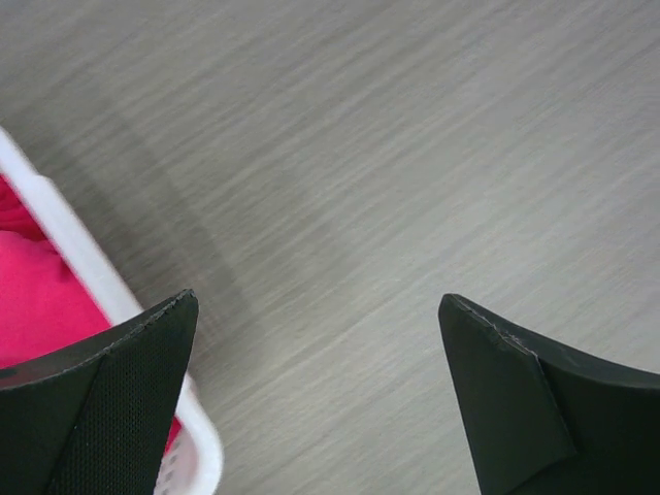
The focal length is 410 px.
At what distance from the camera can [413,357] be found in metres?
0.335

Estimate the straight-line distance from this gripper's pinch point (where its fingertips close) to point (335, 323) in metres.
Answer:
0.186

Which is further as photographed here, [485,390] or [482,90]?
[482,90]

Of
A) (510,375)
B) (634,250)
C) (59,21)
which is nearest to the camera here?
(510,375)

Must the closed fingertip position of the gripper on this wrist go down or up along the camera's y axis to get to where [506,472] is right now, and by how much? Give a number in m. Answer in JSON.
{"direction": "down", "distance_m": 0.036}

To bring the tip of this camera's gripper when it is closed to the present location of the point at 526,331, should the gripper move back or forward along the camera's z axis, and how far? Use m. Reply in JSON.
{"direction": "back", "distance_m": 0.045}

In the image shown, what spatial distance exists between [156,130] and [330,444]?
0.956 ft

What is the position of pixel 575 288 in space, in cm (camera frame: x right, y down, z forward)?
(20.8, 3.3, 34.0)

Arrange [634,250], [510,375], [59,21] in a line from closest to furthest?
[510,375]
[59,21]
[634,250]

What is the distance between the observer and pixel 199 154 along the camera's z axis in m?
0.321

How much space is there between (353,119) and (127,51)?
7.31 inches

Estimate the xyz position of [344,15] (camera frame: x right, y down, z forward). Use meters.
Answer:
(0.011, -0.188, 0.323)

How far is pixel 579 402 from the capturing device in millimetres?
69

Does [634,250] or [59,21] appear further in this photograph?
[634,250]

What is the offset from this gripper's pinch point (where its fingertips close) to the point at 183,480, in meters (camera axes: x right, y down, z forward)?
(-0.083, 0.116, 0.084)

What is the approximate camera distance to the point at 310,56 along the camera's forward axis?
0.323 m

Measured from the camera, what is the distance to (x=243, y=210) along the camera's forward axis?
324 millimetres

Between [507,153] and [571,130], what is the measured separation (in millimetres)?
59

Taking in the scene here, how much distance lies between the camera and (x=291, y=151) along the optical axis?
325 millimetres

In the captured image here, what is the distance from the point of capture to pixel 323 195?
327mm

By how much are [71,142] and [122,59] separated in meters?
0.077

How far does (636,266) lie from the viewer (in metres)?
0.343

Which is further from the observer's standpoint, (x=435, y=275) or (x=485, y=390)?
(x=435, y=275)

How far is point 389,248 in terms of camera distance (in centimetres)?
33.1

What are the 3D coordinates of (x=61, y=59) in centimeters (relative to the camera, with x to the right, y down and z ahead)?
(-21.1, -14.9, 31.3)

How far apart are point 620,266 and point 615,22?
20.5cm

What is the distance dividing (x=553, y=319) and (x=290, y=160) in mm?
257
